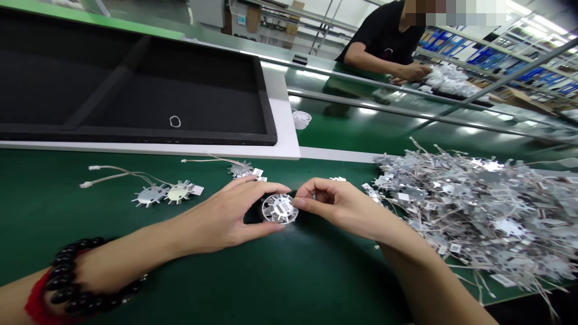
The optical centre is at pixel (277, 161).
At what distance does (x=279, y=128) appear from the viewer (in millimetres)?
308

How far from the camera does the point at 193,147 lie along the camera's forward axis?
0.841 feet

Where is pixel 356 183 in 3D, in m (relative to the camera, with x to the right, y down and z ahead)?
(0.158, 0.058, 0.281)

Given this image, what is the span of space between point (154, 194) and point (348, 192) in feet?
0.821

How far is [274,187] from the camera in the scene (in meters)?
0.161

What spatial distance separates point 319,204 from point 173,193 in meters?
0.192

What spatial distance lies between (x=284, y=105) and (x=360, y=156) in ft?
0.810

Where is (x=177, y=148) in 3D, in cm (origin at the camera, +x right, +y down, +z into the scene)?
(-18.2, -3.2, 25.6)

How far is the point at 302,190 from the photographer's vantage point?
190 mm

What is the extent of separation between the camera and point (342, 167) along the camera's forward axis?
11.91 inches

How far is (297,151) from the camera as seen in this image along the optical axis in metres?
0.280

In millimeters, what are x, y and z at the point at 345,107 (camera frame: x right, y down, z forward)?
(625, -649, 1278)

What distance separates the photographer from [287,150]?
276mm

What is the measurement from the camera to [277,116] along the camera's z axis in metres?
0.326

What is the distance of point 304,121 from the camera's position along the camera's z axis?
0.342m
